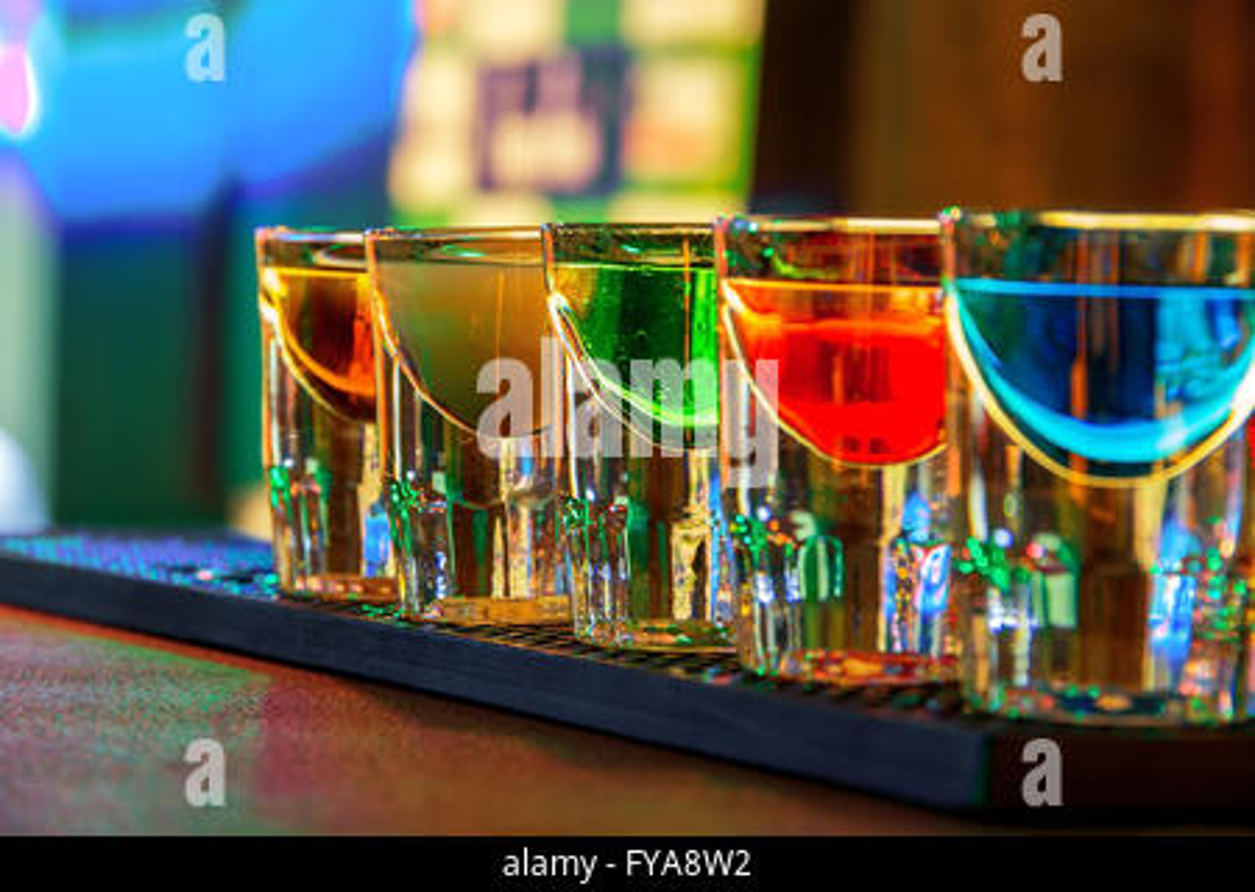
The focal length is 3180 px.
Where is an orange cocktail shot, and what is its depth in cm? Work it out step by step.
Pixel: (322, 416)
Opposite edges: (305, 232), (336, 597)
Apparent size = sqrt((336 - 305)^2 + (597 - 232)^2) = 366 px
True size ≈ 7.0 cm
Distance = focal length * true size / apparent size = 3180 * 7.0 / 366 = 60.8 cm
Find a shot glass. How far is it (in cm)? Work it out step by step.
Pixel: (838, 447)
Opposite edges: (821, 218), (854, 681)
Apparent size = sqrt((854 - 821)^2 + (681 - 218)^2) = 464 px
True size ≈ 7.0 cm
Distance = focal length * true size / apparent size = 3180 * 7.0 / 464 = 48.0 cm
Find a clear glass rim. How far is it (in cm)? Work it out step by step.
Pixel: (832, 224)
Opposite edges: (715, 221), (938, 227)
Apparent size = sqrt((938 - 715)^2 + (227 - 221)^2) = 223 px
True size ≈ 3.4 cm
Distance = focal length * true size / apparent size = 3180 * 3.4 / 223 = 48.5 cm
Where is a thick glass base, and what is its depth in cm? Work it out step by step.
Pixel: (1103, 706)
Opposite edges: (966, 698), (1242, 717)
Apparent size = sqrt((1242 - 966)^2 + (717 - 698)^2) = 277 px
True size ≈ 3.9 cm
Distance = focal length * true size / apparent size = 3180 * 3.9 / 277 = 44.8 cm
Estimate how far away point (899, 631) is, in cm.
47.9
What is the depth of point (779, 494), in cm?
47.9
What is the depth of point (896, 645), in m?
0.478
